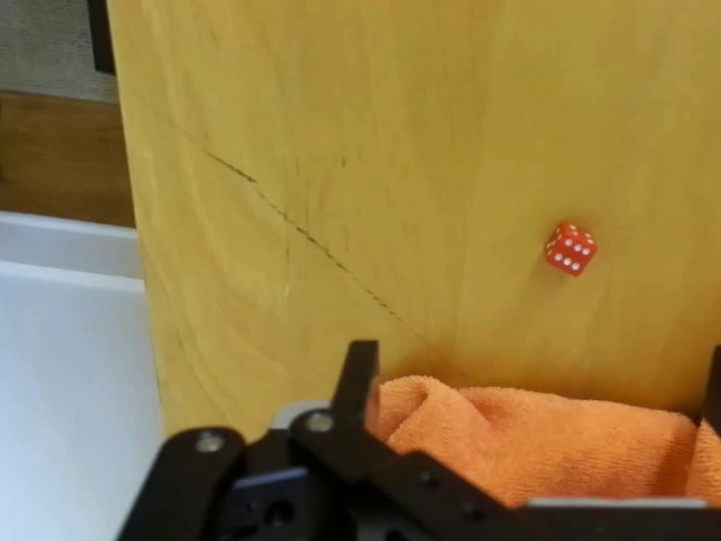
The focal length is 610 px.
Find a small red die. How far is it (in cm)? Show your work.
Position in the image: (569, 247)
Edge pixels: (550, 238), (590, 259)
Apparent size = sqrt((590 - 550)^2 + (259 - 238)^2) = 45 px
Actual size: about 1.9 cm
Depth = focal length * actual size / apparent size = 610 * 1.9 / 45 = 25.8 cm
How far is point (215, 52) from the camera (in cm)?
23.3
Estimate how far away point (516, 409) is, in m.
0.277
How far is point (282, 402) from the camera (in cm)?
30.6
